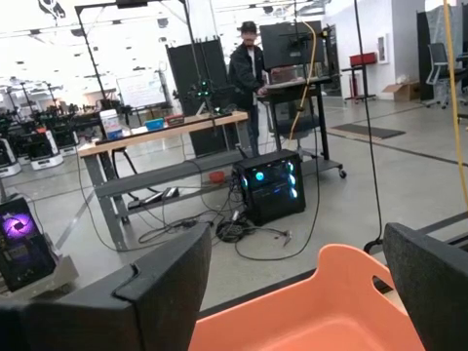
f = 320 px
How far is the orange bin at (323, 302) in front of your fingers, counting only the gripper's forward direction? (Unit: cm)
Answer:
~16.2 centimetres
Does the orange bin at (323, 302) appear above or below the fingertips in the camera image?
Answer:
below
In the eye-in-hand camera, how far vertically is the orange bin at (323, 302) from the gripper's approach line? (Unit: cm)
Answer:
down: 17.3 centimetres
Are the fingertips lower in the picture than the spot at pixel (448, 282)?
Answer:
no
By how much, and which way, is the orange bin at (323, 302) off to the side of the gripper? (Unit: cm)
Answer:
right: 4.7 centimetres
